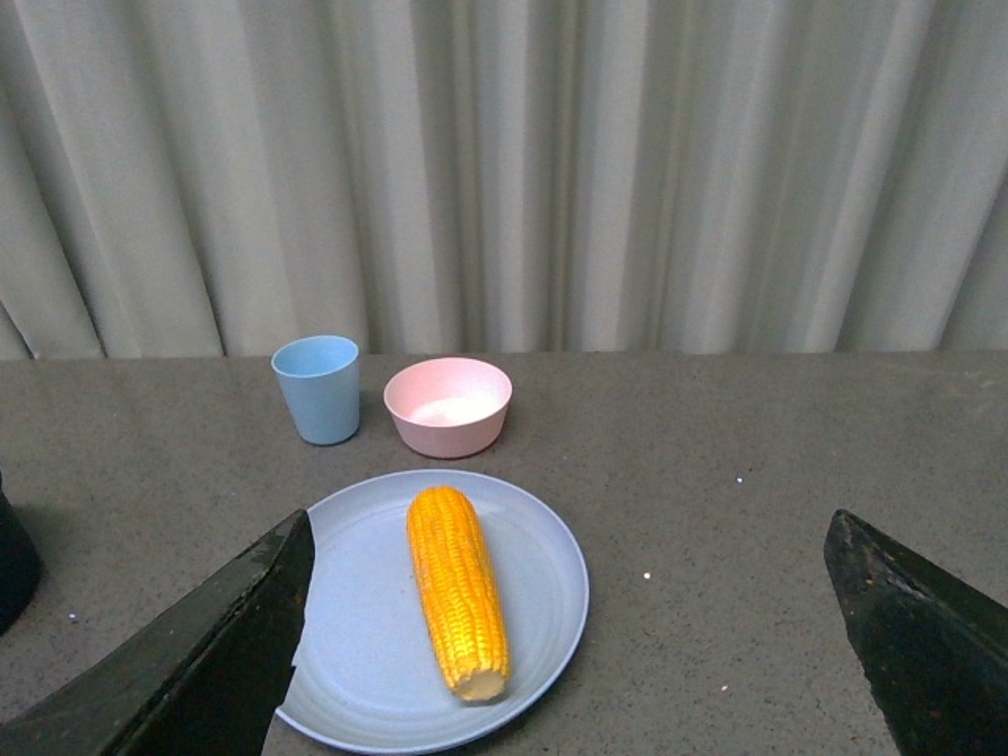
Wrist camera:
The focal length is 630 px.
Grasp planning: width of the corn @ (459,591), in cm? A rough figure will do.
5 centimeters

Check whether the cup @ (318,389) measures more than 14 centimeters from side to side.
no

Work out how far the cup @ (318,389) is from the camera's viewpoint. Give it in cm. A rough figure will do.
55 centimeters

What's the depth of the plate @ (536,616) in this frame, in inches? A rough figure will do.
16 inches

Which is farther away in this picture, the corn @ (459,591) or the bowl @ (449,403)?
the bowl

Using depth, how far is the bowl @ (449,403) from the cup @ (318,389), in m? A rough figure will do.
0.14 meters

